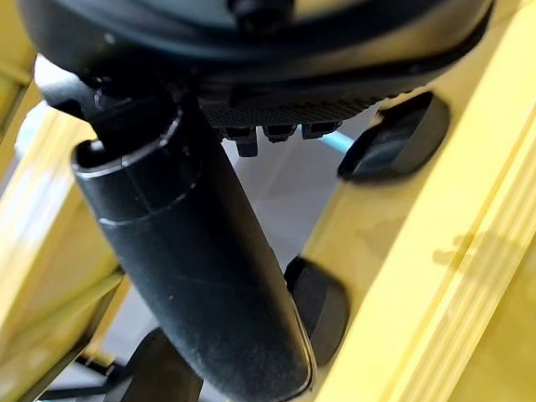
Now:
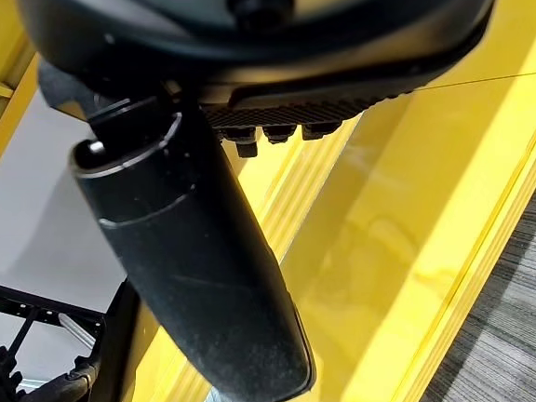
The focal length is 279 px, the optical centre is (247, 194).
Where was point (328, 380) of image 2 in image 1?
out of view
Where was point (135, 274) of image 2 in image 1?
on the gripper
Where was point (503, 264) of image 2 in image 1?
out of view
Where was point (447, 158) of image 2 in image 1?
out of view
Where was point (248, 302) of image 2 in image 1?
on the gripper
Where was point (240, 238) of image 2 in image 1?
on the gripper
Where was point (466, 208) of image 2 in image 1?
out of view
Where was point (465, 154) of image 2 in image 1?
out of view
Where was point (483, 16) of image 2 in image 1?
on the gripper
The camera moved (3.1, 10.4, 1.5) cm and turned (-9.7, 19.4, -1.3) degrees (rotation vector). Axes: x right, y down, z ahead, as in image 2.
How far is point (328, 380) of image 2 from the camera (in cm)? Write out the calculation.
Same point in image 1: out of view, so can't triangulate
Depth: about 52.5 cm
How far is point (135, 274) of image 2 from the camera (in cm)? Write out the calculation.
Same point in image 1: it moves with the camera, so can't triangulate
Depth: about 6.9 cm
